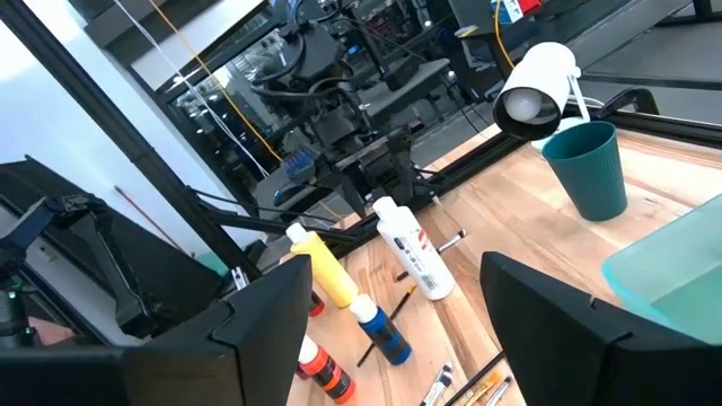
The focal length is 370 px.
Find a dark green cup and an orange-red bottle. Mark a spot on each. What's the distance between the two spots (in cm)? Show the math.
Dark green cup: at (590, 167), depth ≈ 41.6 cm
Orange-red bottle: at (319, 365), depth ≈ 43.2 cm
Gap across the image ≈ 39.1 cm
Depth gap = 43.2 - 41.6 = 1.6 cm
Distance = √(gap across the image² + depth gap²) = √(39.1² + 1.6²) = 39.1 cm
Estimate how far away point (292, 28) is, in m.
0.424
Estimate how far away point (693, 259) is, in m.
0.334
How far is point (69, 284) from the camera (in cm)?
245.4
